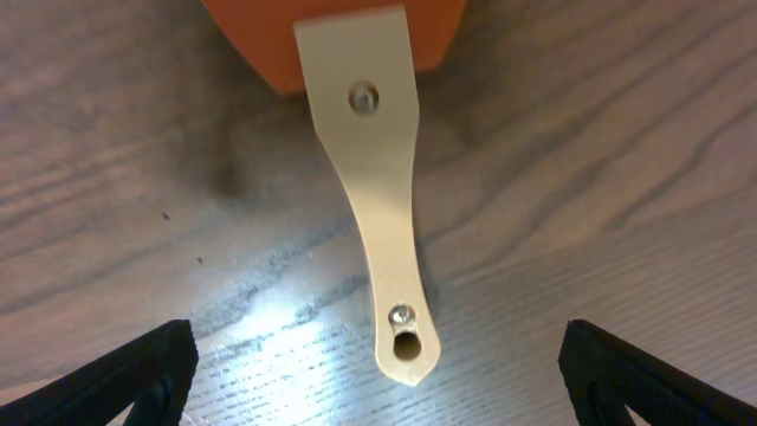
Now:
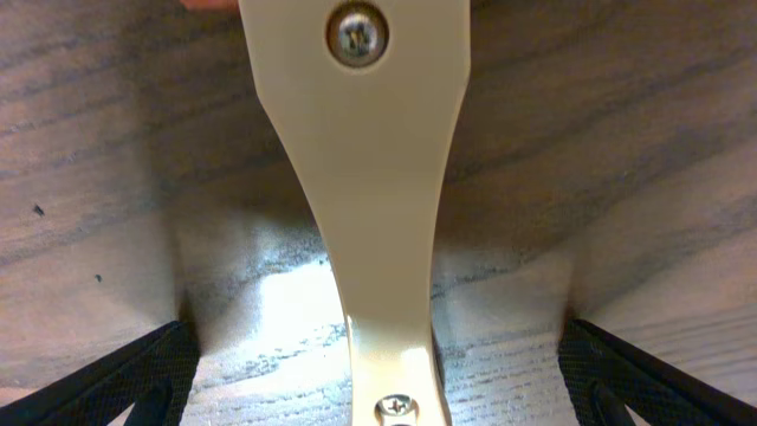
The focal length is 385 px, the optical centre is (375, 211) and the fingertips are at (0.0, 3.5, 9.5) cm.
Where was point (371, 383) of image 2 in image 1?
[383, 298]
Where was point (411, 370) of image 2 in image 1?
[409, 280]
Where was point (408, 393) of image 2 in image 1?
[408, 302]
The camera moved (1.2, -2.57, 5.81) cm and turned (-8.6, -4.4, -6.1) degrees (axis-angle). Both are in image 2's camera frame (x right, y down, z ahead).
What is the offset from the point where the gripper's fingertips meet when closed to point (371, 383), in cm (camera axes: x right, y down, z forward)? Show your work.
Same point in image 1: (383, 298)
Lens distortion: small
Without the rotation = (383, 298) rotated by (8.6, 4.4, 6.1) degrees = (406, 241)
Disparity in y = 241 - 383 = -142 px
Pixels from centre = 241 - 211 = 30 px
Depth = (focal length * move down - pixels from centre * move ahead) / disparity = (385 * (-2.57) - 30 * 5.81) / (-142) = (-989.45 - 174.3) / (-142) = -1163.75 / (-142) = 8.2 cm
Right of the camera = (x - centre x) * depth / focal length = (371 - 375) * 8.2 / 385 = -0.1 cm
Down from the camera = (y - centre y) * depth / focal length = (383 - 211) * 8.2 / 385 = 3.7 cm
From the fingertips = (right, down, depth) - fingertips = (-0.1, 3.7, 8.2) - (0.0, 3.5, 9.5) = (-0.1, 0.2, -1.3) cm
Between the fingers? yes
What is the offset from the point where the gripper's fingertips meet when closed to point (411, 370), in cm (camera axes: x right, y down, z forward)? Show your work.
Same point in image 1: (409, 280)
Lens distortion: small
Without the rotation = (409, 280) rotated by (8.6, 4.4, 6.1) degrees = (434, 227)
Disparity in y = 227 - 370 = -143 px
Pixels from centre = 227 - 211 = 16 px
Depth = (focal length * move down - pixels from centre * move ahead) / disparity = (385 * (-2.57) - 16 * 5.81) / (-143) = (-989.45 - 92.96) / (-143) = -1082.41 / (-143) = 7.6 cm
Right of the camera = (x - centre x) * depth / focal length = (411 - 375) * 7.6 / 385 = 0.7 cm
Down from the camera = (y - centre y) * depth / focal length = (370 - 211) * 7.6 / 385 = 3.1 cm
From the fingertips = (right, down, depth) - fingertips = (0.7, 3.1, 7.6) - (0.0, 3.5, 9.5) = (0.7, -0.4, -1.9) cm
Between the fingers? maybe
